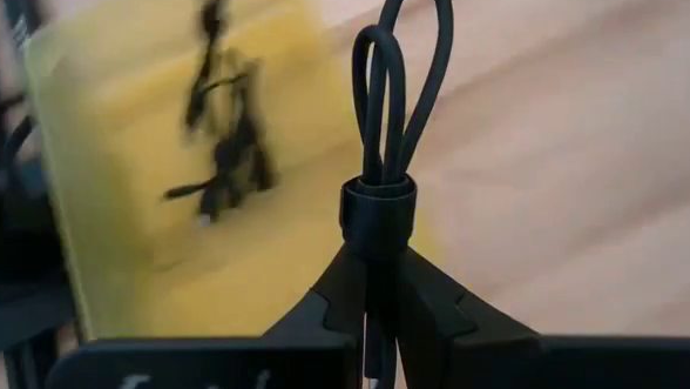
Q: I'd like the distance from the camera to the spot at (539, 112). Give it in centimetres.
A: The spot at (539, 112) sits about 27 cm away.
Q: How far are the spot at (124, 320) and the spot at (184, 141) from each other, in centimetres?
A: About 13 cm, straight-line.
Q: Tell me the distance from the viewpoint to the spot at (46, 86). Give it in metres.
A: 0.26 m or so.
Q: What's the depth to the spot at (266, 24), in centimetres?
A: About 31 cm from the camera.
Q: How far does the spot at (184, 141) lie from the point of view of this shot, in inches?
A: The depth is 11 in.
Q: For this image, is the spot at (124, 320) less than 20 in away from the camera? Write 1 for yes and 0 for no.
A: 1
